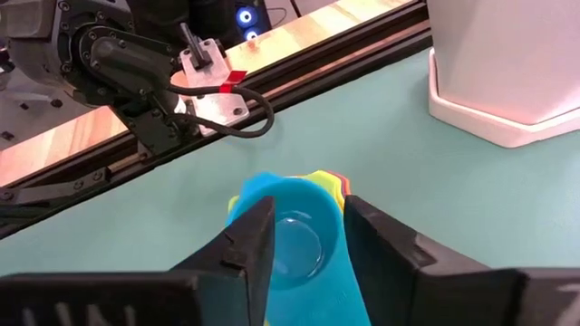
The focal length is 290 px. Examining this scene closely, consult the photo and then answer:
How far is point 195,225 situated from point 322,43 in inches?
9.00

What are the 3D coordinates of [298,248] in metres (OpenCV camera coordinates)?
(0.004, 0.040, 0.139)

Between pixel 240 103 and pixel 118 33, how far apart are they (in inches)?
4.56

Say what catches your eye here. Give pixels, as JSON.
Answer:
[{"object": "teal cup", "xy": [289, 237]}]

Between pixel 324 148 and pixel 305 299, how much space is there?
143 mm

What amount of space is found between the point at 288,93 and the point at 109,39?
0.500 feet

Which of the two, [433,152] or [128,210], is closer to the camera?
[433,152]

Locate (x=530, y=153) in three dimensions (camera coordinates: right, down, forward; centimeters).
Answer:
(16.7, -0.8, 20.3)

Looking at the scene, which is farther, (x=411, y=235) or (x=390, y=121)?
(x=390, y=121)

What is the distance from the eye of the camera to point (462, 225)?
185 mm

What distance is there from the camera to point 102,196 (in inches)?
11.04

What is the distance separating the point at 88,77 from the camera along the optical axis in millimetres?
202

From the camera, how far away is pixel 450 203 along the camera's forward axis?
0.196 m

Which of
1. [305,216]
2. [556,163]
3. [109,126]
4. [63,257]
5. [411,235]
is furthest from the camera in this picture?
[109,126]

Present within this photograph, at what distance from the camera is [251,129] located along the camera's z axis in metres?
0.280

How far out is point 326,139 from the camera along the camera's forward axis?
25.5 cm

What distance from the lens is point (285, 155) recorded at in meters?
0.256

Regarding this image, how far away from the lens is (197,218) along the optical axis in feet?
0.783
